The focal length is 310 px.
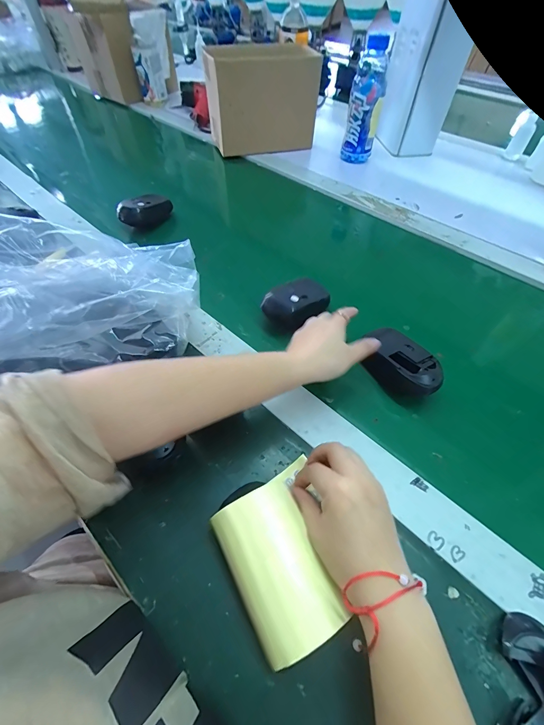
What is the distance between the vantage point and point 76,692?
0.527 ft

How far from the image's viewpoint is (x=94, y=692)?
16.5 centimetres

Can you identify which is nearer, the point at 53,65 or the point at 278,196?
the point at 278,196

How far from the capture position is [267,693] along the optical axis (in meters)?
0.217

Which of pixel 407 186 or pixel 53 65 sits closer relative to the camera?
pixel 407 186

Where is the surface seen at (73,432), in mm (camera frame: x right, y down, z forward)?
(-130, 45, 203)

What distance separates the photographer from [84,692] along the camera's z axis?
16.3 cm

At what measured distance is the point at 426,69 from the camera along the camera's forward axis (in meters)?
0.623

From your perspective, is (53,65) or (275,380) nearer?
(275,380)

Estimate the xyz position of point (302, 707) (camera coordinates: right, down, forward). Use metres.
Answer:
(0.021, 0.238, 0.214)

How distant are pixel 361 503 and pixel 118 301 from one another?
312mm

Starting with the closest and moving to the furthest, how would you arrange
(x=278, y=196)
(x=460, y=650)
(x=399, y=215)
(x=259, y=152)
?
(x=460, y=650), (x=399, y=215), (x=259, y=152), (x=278, y=196)

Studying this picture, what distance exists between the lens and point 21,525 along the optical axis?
0.606 feet

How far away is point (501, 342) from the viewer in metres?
0.613

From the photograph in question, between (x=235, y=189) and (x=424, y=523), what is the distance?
85.8 cm

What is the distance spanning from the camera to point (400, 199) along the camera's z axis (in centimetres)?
62.6

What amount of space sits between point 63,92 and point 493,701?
6.193 ft

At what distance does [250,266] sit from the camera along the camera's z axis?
102.0cm

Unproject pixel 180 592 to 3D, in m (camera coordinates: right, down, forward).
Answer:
(-0.073, 0.185, 0.250)

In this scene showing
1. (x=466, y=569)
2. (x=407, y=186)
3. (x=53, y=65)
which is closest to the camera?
(x=466, y=569)

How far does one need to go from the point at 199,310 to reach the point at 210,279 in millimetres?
690

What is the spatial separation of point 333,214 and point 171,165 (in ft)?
2.190

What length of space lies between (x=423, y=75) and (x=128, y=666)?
966mm
